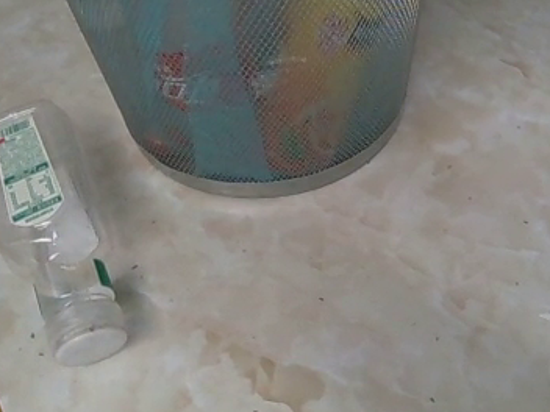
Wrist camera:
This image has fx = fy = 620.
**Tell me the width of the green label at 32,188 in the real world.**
0.030 m

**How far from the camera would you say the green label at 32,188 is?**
0.350 m

